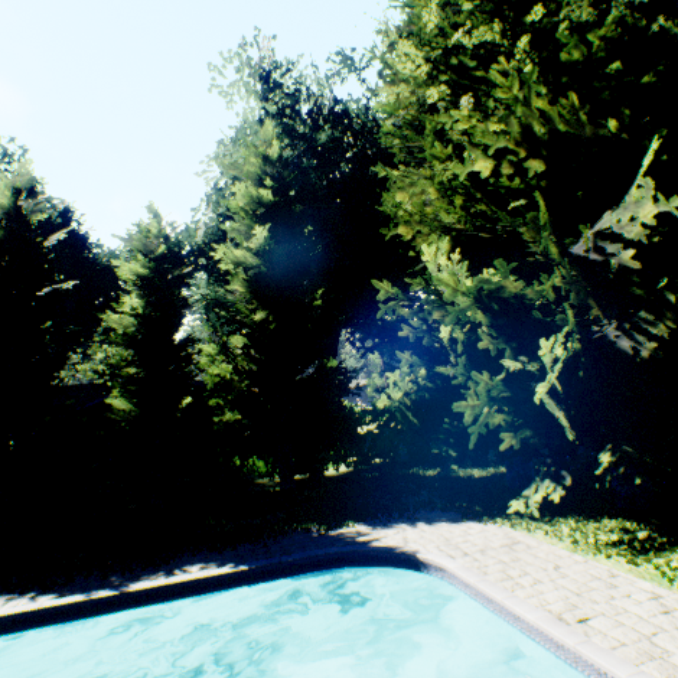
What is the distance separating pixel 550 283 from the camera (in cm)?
1251

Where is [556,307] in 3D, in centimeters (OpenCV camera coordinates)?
(609, -94, 1298)

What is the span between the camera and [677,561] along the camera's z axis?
375 inches

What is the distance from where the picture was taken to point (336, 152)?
32.6 m

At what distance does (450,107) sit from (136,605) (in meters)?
15.7

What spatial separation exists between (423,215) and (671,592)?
11.6m

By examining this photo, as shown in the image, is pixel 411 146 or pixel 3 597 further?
pixel 411 146

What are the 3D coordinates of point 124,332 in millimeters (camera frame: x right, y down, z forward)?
(-8734, -368, 18791)

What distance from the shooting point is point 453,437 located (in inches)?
593

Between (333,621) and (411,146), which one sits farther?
(411,146)

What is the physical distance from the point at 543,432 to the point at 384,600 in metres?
5.74

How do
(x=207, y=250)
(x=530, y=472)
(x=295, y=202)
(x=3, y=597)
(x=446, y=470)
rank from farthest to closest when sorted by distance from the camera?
(x=207, y=250) > (x=295, y=202) > (x=446, y=470) > (x=530, y=472) > (x=3, y=597)

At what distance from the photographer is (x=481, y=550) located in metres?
11.1

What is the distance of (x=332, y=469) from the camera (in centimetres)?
2366

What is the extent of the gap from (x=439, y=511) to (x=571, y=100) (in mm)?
11979

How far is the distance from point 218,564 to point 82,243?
1339 inches

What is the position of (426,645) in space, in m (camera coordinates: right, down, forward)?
(1.93, 6.72, 11.02)

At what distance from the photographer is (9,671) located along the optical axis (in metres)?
9.76

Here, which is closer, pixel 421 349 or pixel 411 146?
pixel 421 349

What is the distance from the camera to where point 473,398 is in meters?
11.9

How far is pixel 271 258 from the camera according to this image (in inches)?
780

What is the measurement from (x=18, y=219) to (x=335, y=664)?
18554 mm

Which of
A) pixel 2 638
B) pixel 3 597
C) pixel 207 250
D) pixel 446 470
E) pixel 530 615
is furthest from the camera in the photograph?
pixel 207 250
